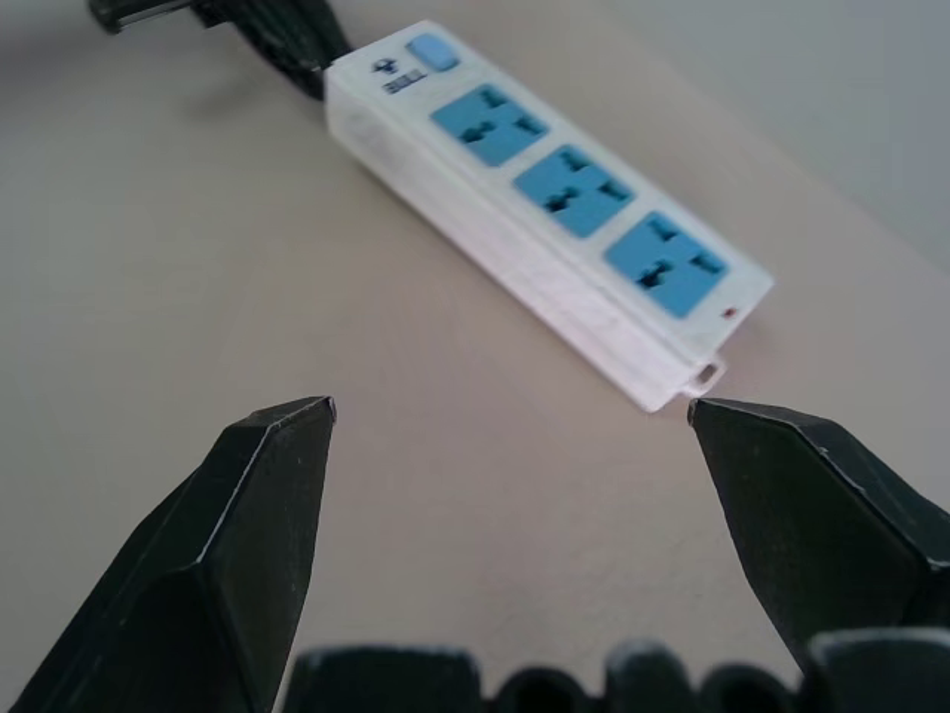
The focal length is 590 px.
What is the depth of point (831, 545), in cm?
6.8
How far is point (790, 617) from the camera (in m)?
0.077
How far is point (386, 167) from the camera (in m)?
0.244
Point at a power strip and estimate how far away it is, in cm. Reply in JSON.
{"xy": [631, 278], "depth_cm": 21.3}
